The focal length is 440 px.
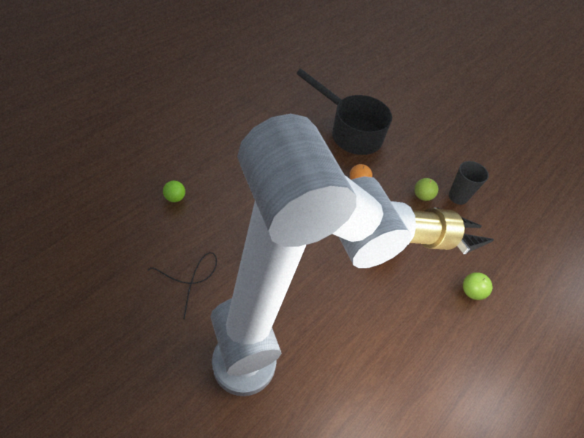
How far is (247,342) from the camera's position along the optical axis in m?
0.744

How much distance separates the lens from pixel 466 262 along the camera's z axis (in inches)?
45.39

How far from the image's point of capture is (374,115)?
141.3cm

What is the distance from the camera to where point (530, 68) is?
1731 millimetres

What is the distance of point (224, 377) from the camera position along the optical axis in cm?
88.6

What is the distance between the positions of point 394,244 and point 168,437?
22.47 inches

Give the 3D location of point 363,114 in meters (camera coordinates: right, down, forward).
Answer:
(0.231, -0.338, 1.431)

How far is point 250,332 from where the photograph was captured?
0.713 m

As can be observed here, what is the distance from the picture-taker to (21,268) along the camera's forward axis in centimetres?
102.2

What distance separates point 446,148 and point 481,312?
56.5 cm

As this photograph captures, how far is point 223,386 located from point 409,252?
577 mm

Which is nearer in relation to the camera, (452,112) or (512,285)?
(512,285)

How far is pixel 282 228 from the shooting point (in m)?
0.460

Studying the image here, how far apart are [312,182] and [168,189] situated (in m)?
0.783

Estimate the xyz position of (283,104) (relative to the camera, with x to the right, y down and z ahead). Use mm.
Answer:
(-28, -382, 1461)

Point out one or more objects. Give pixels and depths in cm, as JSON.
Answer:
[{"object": "ball", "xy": [174, 191], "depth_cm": 113.6}, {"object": "cup", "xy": [466, 186], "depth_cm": 120.1}, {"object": "pot", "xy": [357, 117], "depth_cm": 144.3}]

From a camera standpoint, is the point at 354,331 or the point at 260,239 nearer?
the point at 260,239

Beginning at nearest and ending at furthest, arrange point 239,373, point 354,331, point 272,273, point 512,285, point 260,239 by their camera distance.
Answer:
1. point 260,239
2. point 272,273
3. point 239,373
4. point 354,331
5. point 512,285
